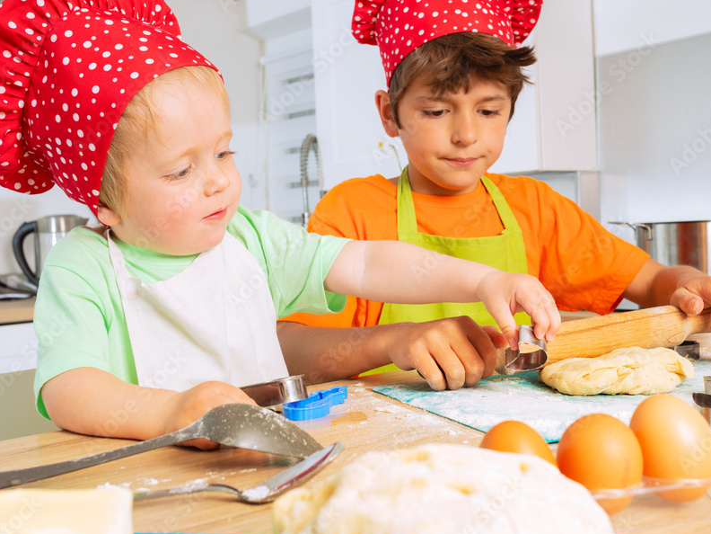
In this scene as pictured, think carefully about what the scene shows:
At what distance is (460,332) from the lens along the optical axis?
2.72 ft

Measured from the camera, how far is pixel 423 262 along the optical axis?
840mm

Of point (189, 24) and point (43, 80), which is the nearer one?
point (43, 80)

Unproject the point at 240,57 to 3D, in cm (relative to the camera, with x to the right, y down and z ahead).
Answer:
(-60, -109, 345)

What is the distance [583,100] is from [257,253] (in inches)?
72.1

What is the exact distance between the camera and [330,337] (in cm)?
99

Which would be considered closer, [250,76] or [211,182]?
[211,182]

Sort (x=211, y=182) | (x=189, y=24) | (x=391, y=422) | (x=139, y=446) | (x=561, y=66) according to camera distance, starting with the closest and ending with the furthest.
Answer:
1. (x=139, y=446)
2. (x=391, y=422)
3. (x=211, y=182)
4. (x=561, y=66)
5. (x=189, y=24)

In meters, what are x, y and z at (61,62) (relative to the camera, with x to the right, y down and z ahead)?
(-0.34, -0.24, 0.76)

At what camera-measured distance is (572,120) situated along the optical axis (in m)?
2.38

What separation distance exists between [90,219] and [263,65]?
1284mm

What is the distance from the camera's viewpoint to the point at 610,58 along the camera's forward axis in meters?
2.41

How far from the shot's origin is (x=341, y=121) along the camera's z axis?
109 inches

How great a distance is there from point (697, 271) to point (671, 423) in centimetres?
81

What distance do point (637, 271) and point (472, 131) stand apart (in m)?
0.45

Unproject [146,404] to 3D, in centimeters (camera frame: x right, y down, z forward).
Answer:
(-21, 14, 66)

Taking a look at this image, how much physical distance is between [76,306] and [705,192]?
2045mm

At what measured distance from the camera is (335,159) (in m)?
2.82

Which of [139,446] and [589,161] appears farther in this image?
[589,161]

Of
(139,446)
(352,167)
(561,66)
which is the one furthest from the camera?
(352,167)

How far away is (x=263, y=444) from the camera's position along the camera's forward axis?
21.1 inches

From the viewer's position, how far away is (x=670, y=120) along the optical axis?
89.0 inches

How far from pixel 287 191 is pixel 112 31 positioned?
274cm
